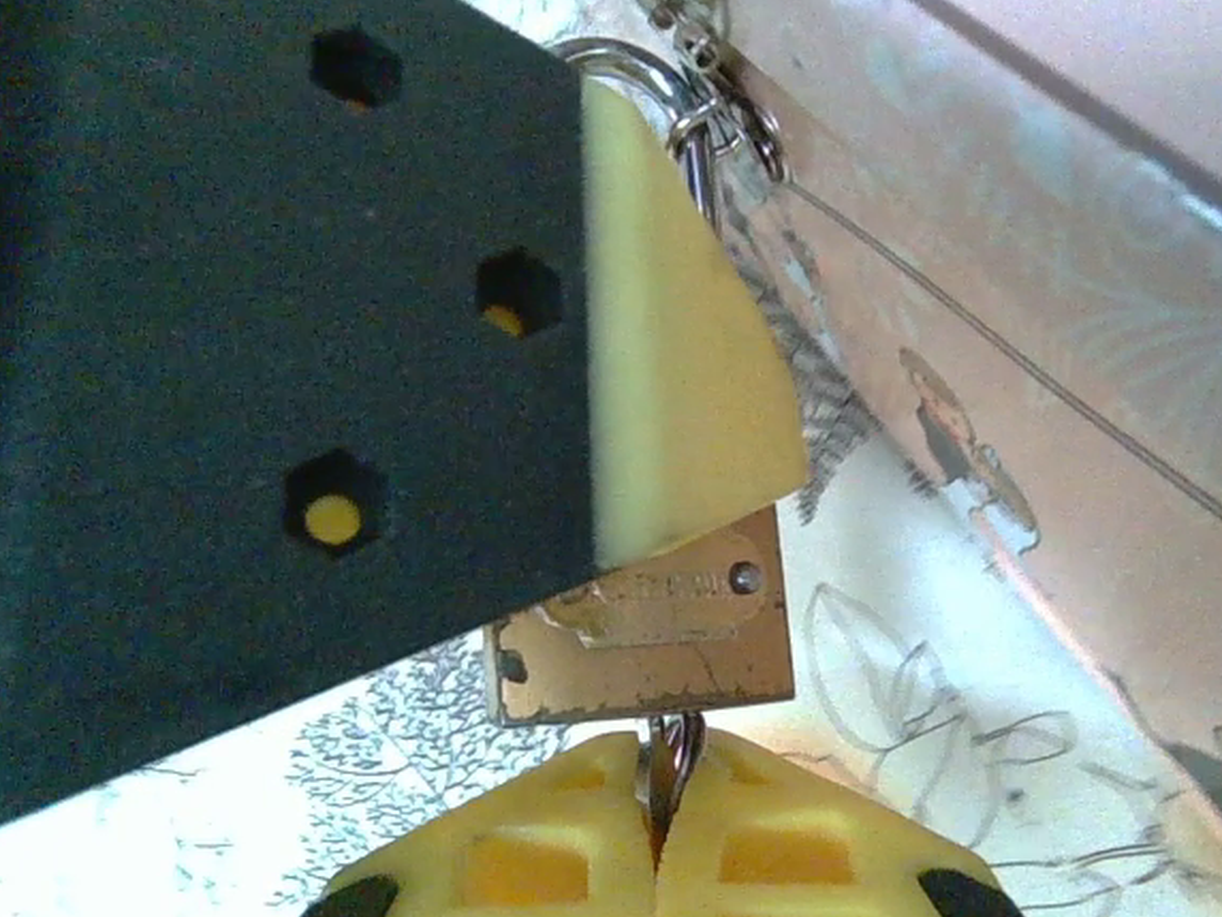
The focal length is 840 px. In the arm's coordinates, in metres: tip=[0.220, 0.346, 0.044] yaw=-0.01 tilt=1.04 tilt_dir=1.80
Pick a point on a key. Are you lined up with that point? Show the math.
Key: pixel (676, 751)
Spot straight below the gripper: (655, 783)
Gap right in the image ≈ 0.006 m
Gap up in the image ≈ 0.002 m
Image right, in the arm's axes = (cos(yaw), sin(yaw)) = (cos(-0.01), sin(-0.01)) = (1.000, -0.010)
Image up, in the arm's axes = (-sin(yaw), cos(yaw)) = (0.010, 1.000)
Move = gap right * image right + gap up * image up = 0.006 * (1.000, -0.010) + 0.002 * (0.010, 1.000) = (0.006, 0.002) m
New position = tip + move = (0.220, 0.346) + (0.006, 0.002) = (0.226, 0.348) m
Distance to move = sqrt(0.006^2 + 0.002^2) = 0.006 m
Lined up (within 0.02 m)? 0.006 < 0.02, so yes
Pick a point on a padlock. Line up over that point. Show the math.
Padlock: pixel (639, 642)
Spot straight below the gripper: (655, 783)
Gap right in the image ≈ 0.008 m
Gap up in the image ≈ 0.008 m
Image right, in the arm's axes = (cos(yaw), sin(yaw)) = (cos(-0.01), sin(-0.01)) = (1.000, -0.010)
Image up, in the arm's axes = (-sin(yaw), cos(yaw)) = (0.010, 1.000)
Move = gap right * image right + gap up * image up = 0.008 * (1.000, -0.010) + 0.008 * (0.010, 1.000) = (0.008, 0.008) m
New position = tip + move = (0.220, 0.346) + (0.008, 0.008) = (0.228, 0.354) m
Distance to move = sqrt(0.008^2 + 0.008^2) = 0.011 m
Lined up to begin with (within 0.02 m)? 0.011 < 0.02, so yes
